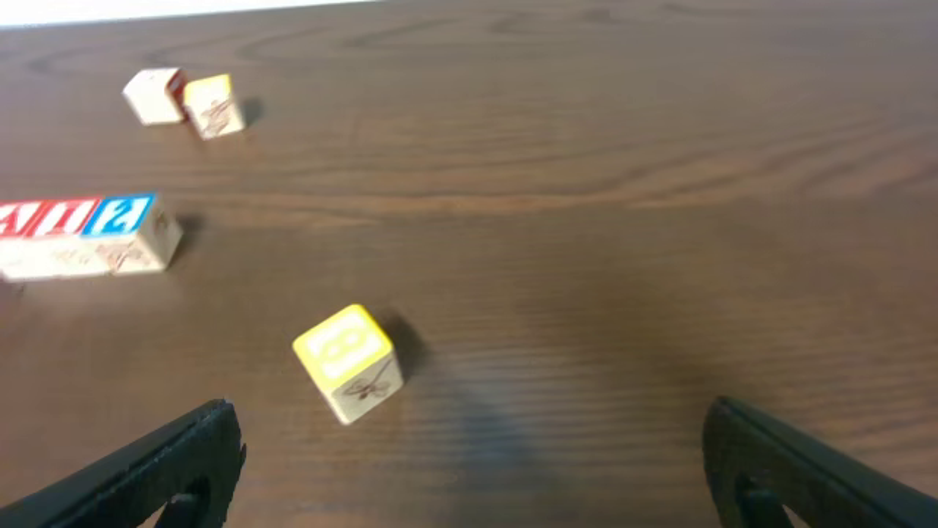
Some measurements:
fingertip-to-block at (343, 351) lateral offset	4.7 centimetres left.
